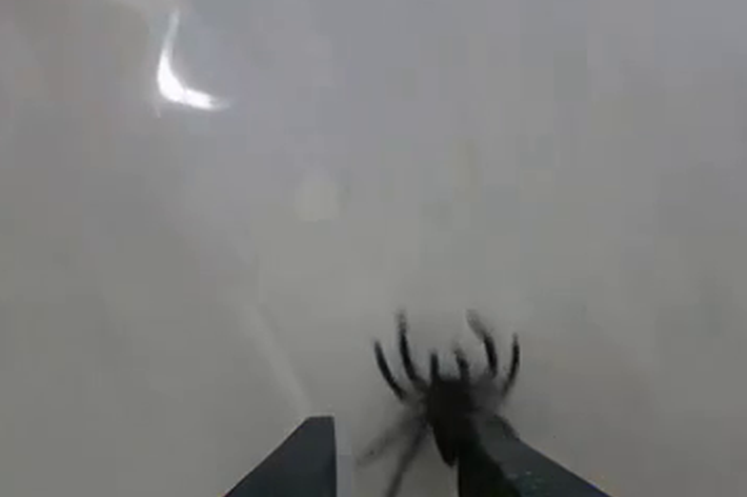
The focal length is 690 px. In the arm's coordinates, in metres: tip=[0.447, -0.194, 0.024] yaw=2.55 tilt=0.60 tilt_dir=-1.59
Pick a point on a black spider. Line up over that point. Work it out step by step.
Black spider: at (440, 396)
Where the gripper would land: (430, 459)
Offset right in the image ≈ 0.003 m
Offset up in the image ≈ 0.010 m
Image right, in the arm's axes = (cos(yaw), sin(yaw)) = (cos(2.55), sin(2.55)) = (-0.830, 0.558)
Image up, in the arm's axes = (-sin(yaw), cos(yaw)) = (-0.558, -0.830)
Move = offset right · image right + offset up · image up = 0.003 · (-0.830, 0.558) + 0.010 · (-0.558, -0.830) = (-0.008, -0.007) m
New position = tip + move = (0.447, -0.194) + (-0.008, -0.007) = (0.439, -0.201) m
Distance to move = √((-0.008)² + (-0.007)²) = 0.011 m
Already lined up (within 0.02 m)? 0.011 < 0.02, so yes
